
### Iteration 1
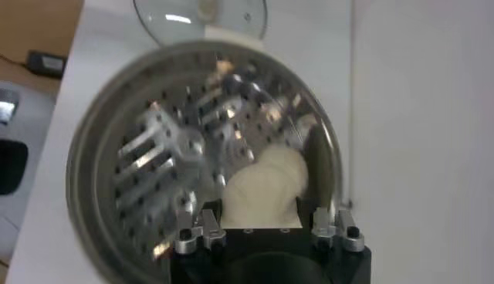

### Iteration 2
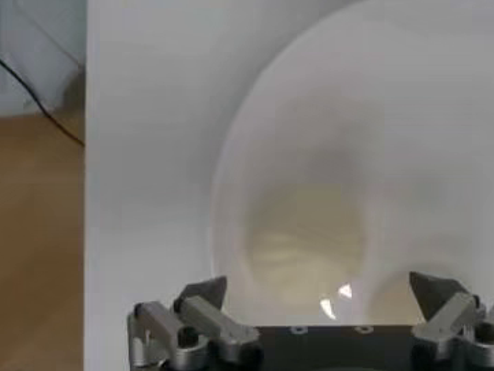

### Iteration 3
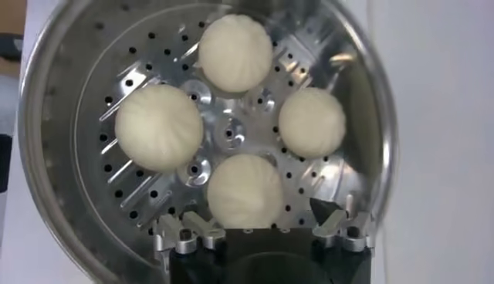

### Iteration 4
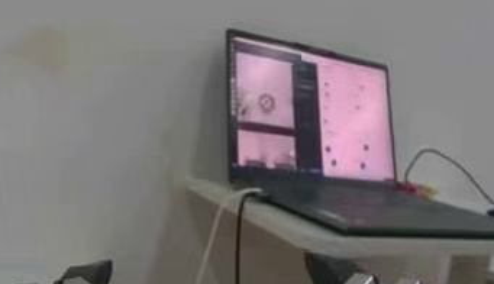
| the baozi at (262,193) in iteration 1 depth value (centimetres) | 23.3 |
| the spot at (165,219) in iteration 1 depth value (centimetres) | 31.4 |
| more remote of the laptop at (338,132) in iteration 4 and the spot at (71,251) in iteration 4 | laptop at (338,132) in iteration 4 |
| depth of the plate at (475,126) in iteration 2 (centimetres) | 30.6 |
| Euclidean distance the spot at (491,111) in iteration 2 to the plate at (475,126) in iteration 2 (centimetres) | 1.6 |
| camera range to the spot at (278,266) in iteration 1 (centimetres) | 12.9 |
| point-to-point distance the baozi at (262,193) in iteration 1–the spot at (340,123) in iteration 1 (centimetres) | 42.7 |
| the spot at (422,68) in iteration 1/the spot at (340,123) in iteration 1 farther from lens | spot at (340,123) in iteration 1 |
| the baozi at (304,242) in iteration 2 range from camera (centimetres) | 31.2 |
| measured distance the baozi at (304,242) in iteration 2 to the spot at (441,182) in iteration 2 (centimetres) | 10.8 |
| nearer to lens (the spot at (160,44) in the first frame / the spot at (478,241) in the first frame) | spot at (478,241) in the first frame |
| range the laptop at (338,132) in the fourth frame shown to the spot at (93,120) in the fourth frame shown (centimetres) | 42.6 |
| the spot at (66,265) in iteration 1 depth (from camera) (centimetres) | 39.7 |
